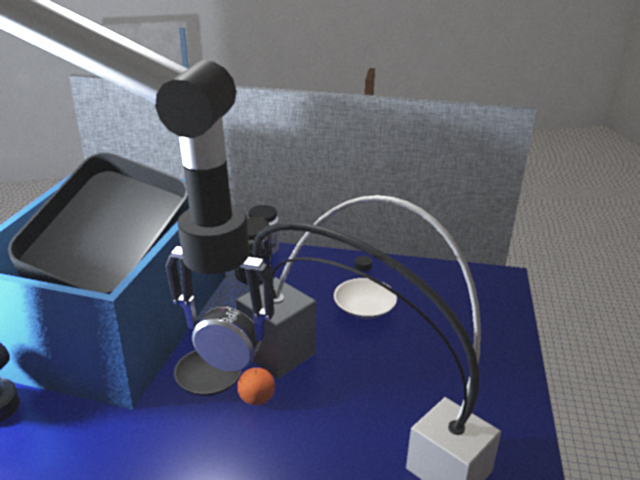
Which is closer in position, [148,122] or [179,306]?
[179,306]

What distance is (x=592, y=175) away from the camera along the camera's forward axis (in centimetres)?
369.1

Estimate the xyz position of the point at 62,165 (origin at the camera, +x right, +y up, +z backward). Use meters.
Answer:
(-1.381, 0.399, -3.527)

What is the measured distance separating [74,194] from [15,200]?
2.36 meters

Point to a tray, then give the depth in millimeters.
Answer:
(99, 224), 1195 millimeters

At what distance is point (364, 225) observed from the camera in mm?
1846

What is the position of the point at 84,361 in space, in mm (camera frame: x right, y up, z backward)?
(-375, -194, -1048)

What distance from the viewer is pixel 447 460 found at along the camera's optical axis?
910 millimetres

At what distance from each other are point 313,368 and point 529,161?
3.02 meters

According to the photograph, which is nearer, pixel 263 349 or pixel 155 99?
pixel 155 99

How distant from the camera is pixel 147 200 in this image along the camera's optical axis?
1241 mm

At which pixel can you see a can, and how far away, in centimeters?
(226,339), 83.1 centimeters

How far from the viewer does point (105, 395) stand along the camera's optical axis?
107.8cm

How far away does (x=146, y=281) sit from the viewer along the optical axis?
105.5 centimetres

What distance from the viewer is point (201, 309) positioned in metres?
1.30

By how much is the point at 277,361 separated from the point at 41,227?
48.0 cm

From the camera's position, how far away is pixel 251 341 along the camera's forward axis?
82.9 centimetres

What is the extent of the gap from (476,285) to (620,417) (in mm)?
1095

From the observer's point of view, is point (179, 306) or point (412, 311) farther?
point (412, 311)
